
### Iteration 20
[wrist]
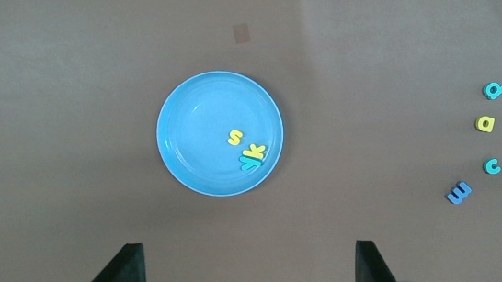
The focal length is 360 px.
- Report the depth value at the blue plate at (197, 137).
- The depth is 22.6 inches.

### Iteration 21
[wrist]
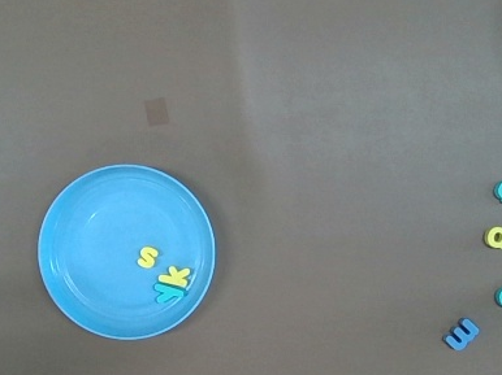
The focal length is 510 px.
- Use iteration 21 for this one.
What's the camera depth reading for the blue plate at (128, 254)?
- 22.9 inches from the camera.
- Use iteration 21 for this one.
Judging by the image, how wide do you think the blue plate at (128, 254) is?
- Roughly 7.8 inches.
